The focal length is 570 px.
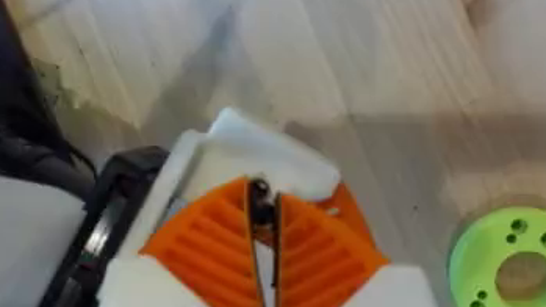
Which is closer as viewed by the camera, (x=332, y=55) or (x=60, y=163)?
(x=60, y=163)

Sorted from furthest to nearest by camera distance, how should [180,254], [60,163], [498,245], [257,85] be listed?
1. [257,85]
2. [498,245]
3. [60,163]
4. [180,254]

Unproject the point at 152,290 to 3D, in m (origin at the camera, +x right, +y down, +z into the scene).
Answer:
(-0.031, 0.035, 0.145)

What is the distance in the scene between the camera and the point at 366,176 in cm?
38.4

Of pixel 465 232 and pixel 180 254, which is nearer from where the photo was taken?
pixel 180 254

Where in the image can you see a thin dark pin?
[260, 202]

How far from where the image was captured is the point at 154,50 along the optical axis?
40.2cm

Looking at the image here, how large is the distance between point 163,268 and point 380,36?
0.27 metres

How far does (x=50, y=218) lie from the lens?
0.20 metres

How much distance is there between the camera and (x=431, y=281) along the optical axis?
383mm

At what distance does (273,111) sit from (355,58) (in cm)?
6.5

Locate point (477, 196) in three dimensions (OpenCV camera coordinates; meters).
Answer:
(0.133, 0.028, 0.375)

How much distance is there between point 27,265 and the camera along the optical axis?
19.7 cm

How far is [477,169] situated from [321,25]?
5.47 inches

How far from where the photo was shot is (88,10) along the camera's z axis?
1.337ft

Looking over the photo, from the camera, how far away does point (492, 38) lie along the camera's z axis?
0.37 meters

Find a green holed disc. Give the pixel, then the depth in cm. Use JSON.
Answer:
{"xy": [523, 276], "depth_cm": 37.0}

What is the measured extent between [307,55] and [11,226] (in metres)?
0.24

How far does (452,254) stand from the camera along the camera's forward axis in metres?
0.37
